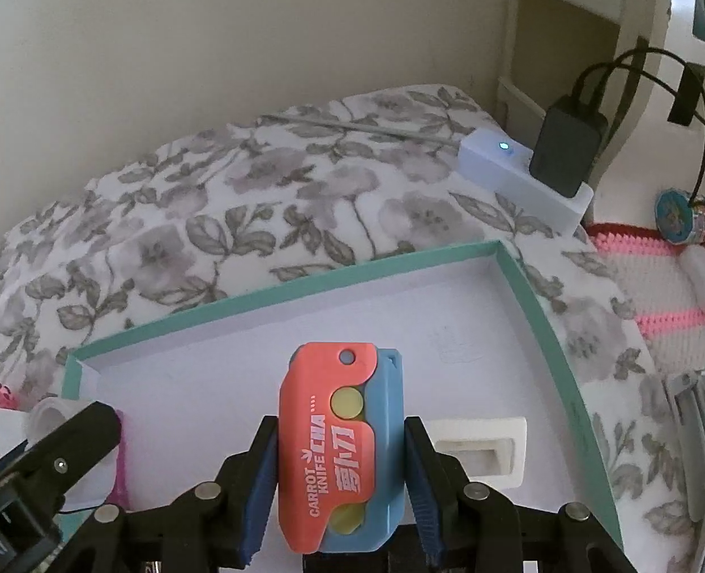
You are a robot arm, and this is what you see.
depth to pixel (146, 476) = 16 centimeters.
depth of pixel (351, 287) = 21 centimeters.
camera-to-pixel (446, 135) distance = 32 centimeters.
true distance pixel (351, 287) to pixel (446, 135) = 22 centimeters.
